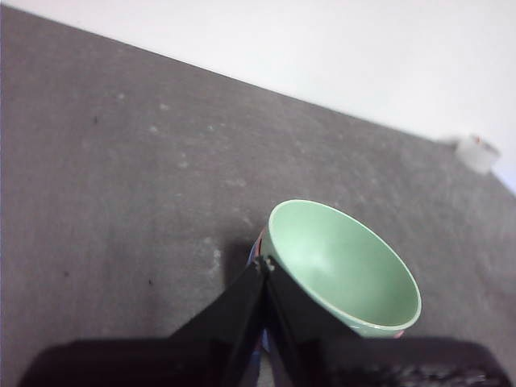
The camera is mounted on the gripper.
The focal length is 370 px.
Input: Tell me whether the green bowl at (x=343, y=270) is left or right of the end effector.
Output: Compared with the jaws, the green bowl at (x=343, y=270) is off to the right.
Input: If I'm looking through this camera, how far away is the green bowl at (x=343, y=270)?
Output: Relative to the camera, the green bowl at (x=343, y=270) sits at a depth of 38.9 centimeters.
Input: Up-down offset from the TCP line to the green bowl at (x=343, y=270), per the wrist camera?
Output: In the wrist view, the vertical jog that puts the tool tip in line with the green bowl at (x=343, y=270) is 14.1 centimeters down.
